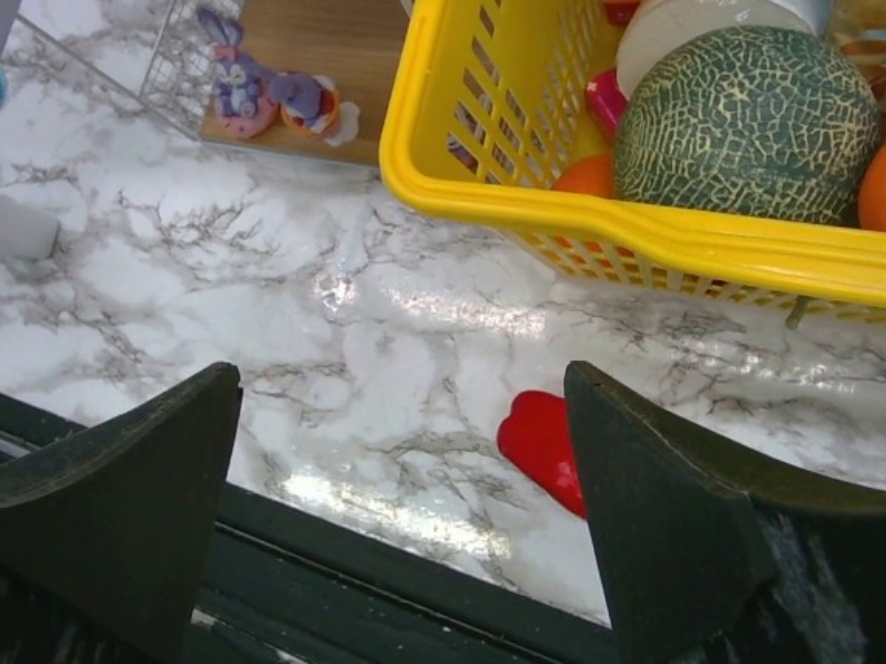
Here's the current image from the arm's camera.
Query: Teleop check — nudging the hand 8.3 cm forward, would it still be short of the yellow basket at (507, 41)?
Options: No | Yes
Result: Yes
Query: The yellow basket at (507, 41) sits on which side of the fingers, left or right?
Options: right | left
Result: right
